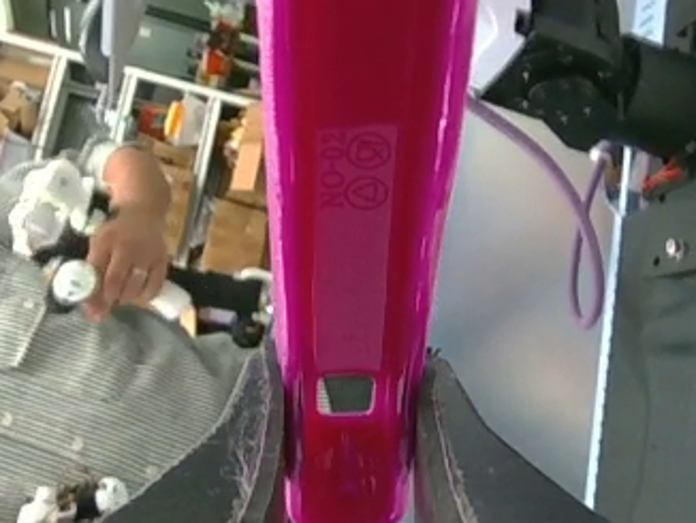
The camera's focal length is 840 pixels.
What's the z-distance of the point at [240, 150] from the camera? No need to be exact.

The point at [240, 150] appears at a camera distance of 3753 mm.

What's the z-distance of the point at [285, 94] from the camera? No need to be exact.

The point at [285, 94] appears at a camera distance of 87 mm.

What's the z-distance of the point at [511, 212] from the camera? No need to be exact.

The point at [511, 212] appears at a camera distance of 732 mm.

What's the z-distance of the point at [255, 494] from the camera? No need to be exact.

The point at [255, 494] appears at a camera distance of 86 mm.

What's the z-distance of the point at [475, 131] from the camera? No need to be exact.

The point at [475, 131] appears at a camera distance of 864 mm.

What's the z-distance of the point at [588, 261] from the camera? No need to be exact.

The point at [588, 261] appears at a camera distance of 588 mm.

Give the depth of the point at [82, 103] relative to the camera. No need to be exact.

The distance from the camera to the point at [82, 103] comes out to 3753 mm.

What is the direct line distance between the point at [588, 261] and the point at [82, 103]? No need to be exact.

Straight-line distance, the point at [588, 261] to the point at [82, 103]: 3514 mm.

